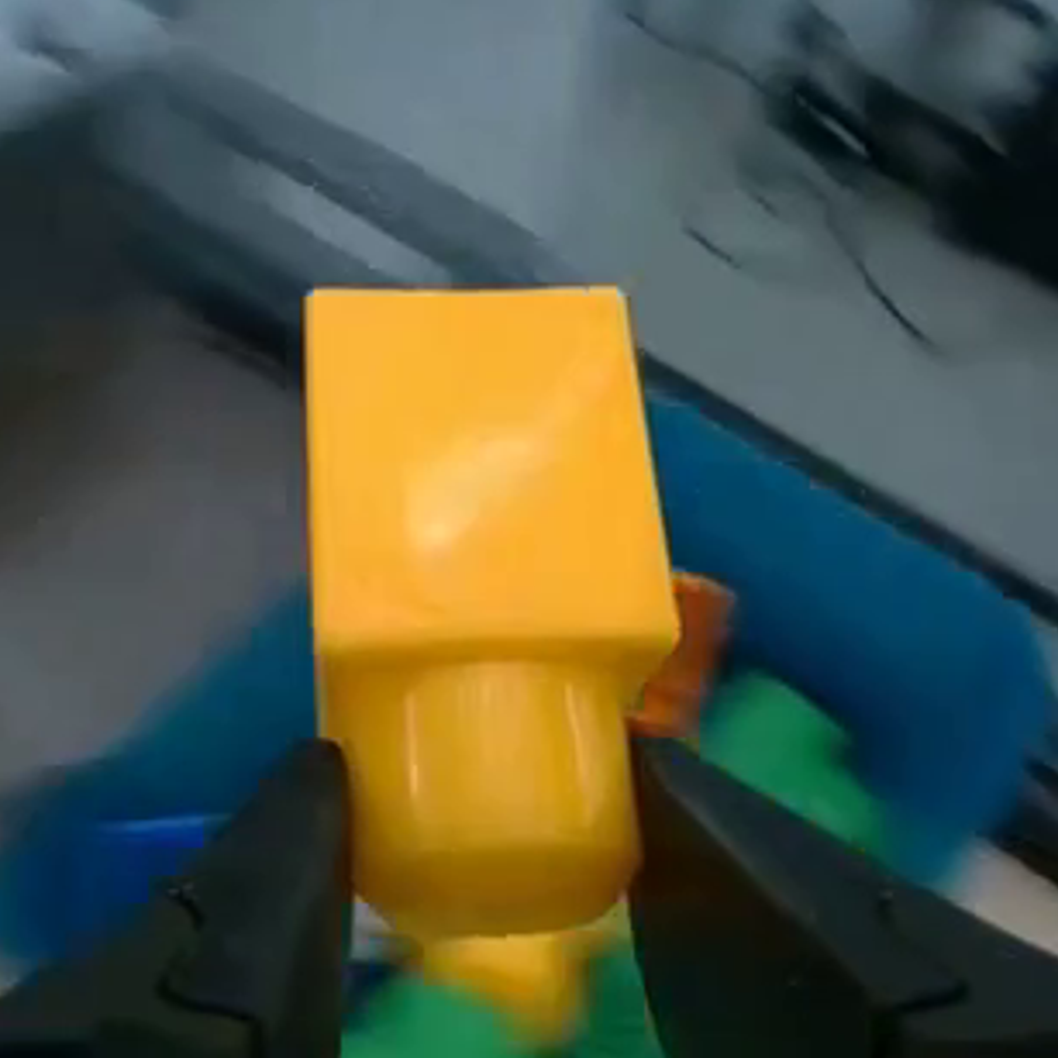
The yellow block is roughly 1.2 inches across.
Seen from the camera, the yellow block lies at a depth of 3.6 inches.
At full length, the yellow block measures close to 2.2 inches.
